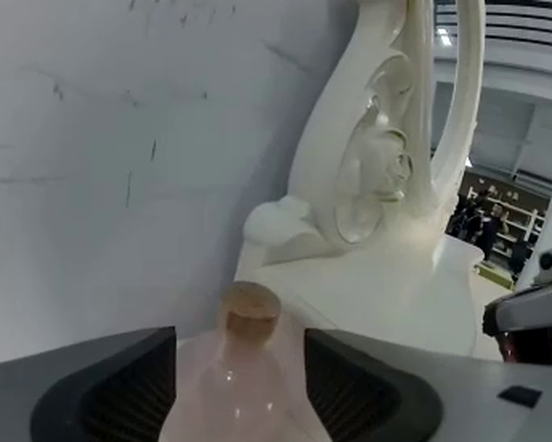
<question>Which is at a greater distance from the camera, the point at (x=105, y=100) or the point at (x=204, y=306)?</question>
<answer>point at (x=204, y=306)</answer>
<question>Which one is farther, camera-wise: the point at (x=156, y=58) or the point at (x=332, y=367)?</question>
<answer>point at (x=156, y=58)</answer>
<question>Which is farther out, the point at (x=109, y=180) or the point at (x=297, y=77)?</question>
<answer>point at (x=297, y=77)</answer>
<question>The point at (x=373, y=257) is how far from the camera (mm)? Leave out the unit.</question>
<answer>264</answer>
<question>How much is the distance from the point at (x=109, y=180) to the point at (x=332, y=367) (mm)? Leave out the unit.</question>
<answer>154</answer>
